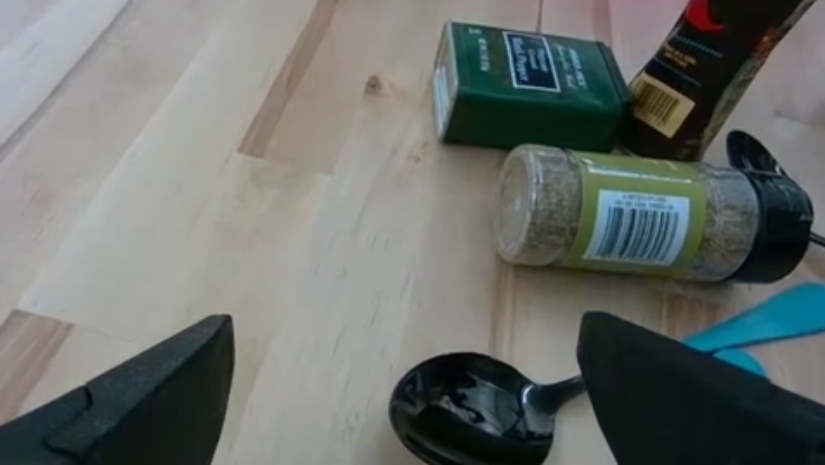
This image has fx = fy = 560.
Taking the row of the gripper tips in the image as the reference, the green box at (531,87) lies above it.
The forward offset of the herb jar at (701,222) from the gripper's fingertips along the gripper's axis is 9 centimetres.
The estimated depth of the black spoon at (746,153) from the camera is 25 centimetres.
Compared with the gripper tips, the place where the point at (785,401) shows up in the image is lower.
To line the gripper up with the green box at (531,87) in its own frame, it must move 3 centimetres up.
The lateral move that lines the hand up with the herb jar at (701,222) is 11 centimetres to the right.
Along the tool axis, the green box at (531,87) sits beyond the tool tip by 16 centimetres.
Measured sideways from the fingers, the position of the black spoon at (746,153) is 17 centimetres to the right.
